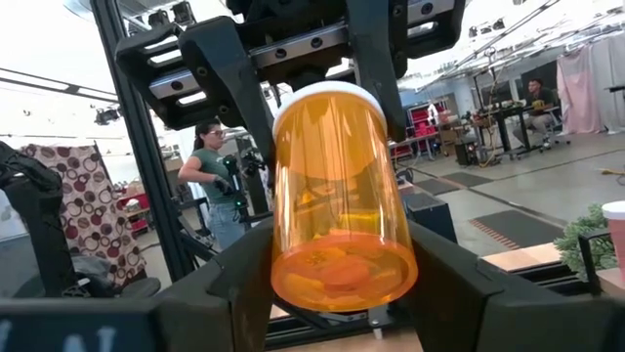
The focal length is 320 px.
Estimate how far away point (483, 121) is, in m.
5.23
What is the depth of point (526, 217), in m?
2.99
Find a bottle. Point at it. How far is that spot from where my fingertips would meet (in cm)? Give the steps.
Where the fingertips would meet: pixel (343, 227), depth ≈ 10.9 cm
Bottle: pixel (344, 270), depth ≈ 8.1 cm
Forward = object depth - fingertip depth = 8.1 - 10.9 = -2.8 cm
Right of the fingertips ≈ -0.2 cm
Down from the fingertips ≈ 0.6 cm
Distance = √(forward² + right² + down²) = √((-2.8)² + (-0.2)² + 0.6²) = 2.9 cm
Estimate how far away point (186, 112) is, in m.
0.20
